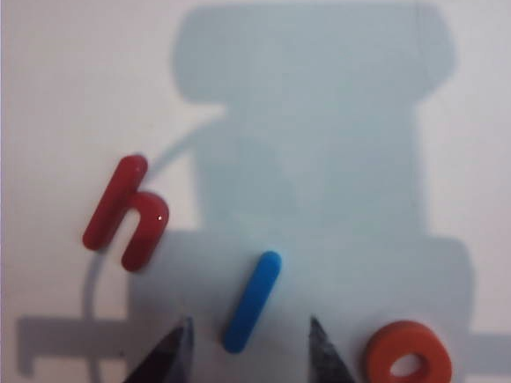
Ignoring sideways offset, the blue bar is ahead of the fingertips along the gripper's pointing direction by 21 mm.
